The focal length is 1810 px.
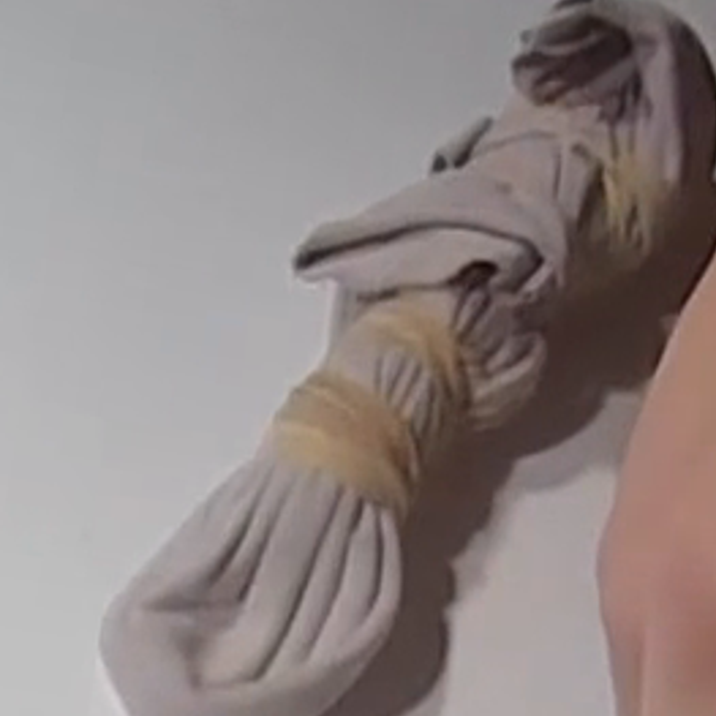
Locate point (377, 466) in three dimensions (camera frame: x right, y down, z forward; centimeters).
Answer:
(0.3, 1.7, 28.9)

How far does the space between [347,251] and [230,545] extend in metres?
0.063

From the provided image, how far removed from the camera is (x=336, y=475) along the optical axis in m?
0.286

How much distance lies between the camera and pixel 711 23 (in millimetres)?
541

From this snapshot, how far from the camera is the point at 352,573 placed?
11.06 inches

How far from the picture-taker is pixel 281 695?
0.269 meters

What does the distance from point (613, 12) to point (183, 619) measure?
0.134 metres

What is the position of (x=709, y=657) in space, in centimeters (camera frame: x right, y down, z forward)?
(2.4, 2.1, 12.7)

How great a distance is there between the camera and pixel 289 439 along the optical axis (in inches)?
11.39

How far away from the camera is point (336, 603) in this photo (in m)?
0.279

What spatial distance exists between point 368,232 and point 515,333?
0.031 meters

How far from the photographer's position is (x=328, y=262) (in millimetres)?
316

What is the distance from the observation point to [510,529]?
1.032 ft

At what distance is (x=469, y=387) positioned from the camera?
309 millimetres

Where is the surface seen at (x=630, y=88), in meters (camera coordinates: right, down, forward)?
(0.051, -0.050, 0.339)
